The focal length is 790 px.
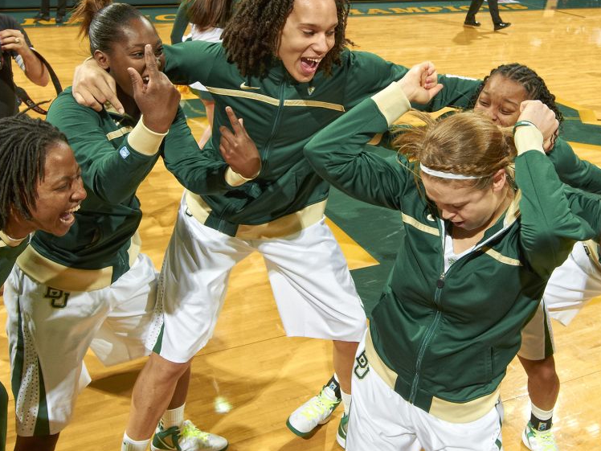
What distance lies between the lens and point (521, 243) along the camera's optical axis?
2096 millimetres

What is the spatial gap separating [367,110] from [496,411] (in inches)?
37.8

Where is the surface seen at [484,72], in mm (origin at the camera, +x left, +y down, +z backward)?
(-2156, -1791, -9081)

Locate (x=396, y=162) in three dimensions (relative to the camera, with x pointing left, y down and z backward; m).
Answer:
(-0.30, -0.20, -2.47)

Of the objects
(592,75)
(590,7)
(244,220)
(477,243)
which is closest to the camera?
(477,243)

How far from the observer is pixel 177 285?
3061mm

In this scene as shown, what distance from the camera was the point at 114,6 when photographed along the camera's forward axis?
290cm

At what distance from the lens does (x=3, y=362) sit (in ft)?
13.3

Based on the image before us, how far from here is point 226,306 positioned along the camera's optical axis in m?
4.54

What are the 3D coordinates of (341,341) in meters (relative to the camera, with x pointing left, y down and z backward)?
(-0.17, 0.47, -3.30)

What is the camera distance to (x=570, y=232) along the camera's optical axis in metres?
2.01

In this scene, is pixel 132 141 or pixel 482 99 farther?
pixel 482 99

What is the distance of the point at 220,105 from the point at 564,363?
7.44 feet

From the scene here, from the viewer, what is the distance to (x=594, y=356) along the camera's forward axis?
13.4ft

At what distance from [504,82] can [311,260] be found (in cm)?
101

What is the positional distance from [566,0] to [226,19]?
12549mm

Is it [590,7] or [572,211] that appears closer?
[572,211]

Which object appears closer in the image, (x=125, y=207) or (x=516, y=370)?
(x=125, y=207)

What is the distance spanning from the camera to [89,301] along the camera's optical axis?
279cm

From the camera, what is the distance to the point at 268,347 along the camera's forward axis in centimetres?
416

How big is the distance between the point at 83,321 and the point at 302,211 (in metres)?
0.89

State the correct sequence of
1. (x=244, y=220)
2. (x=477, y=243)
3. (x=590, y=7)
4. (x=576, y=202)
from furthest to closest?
1. (x=590, y=7)
2. (x=244, y=220)
3. (x=576, y=202)
4. (x=477, y=243)

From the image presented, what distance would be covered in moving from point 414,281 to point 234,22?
132 cm
